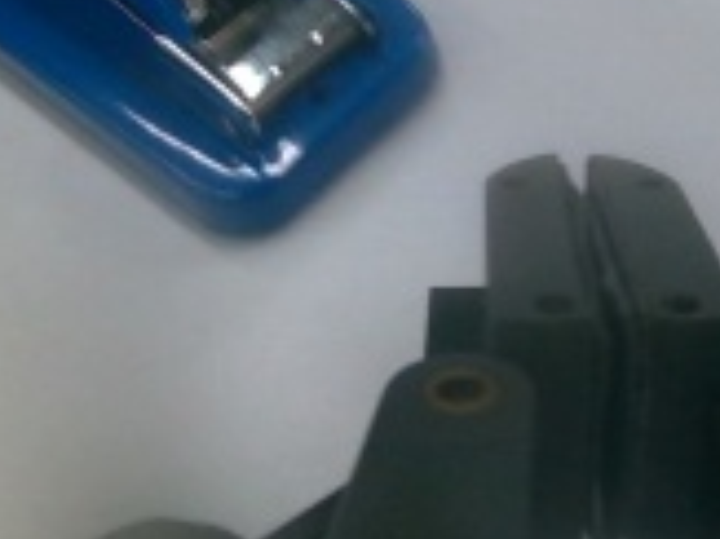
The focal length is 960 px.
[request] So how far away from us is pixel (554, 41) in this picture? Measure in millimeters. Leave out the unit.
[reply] 167
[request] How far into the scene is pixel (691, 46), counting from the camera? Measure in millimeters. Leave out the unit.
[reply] 165
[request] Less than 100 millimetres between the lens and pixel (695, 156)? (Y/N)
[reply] N
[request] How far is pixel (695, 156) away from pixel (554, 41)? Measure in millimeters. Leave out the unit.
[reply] 33
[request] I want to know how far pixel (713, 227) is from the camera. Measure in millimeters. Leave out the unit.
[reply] 148
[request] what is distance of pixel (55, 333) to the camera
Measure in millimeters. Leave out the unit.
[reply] 149
